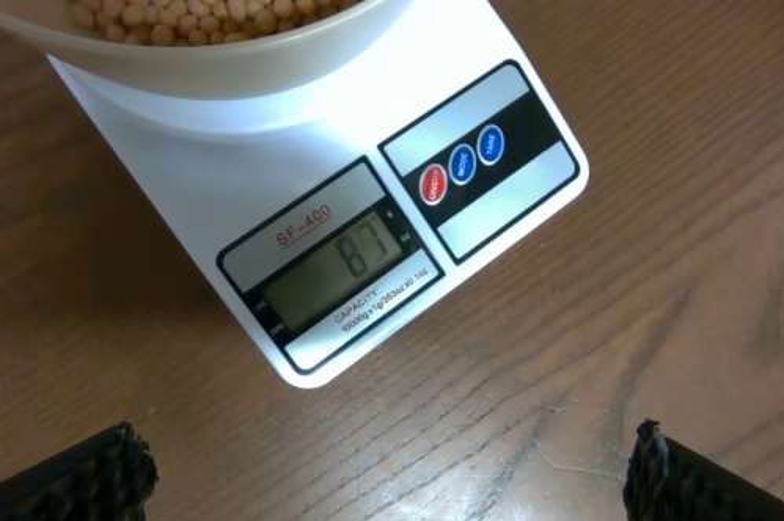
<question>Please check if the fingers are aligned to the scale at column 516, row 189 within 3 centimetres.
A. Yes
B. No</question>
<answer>B.</answer>
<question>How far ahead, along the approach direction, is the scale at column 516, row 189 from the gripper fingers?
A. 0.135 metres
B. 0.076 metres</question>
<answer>A.</answer>
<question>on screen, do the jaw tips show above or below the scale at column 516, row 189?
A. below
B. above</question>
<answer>A.</answer>
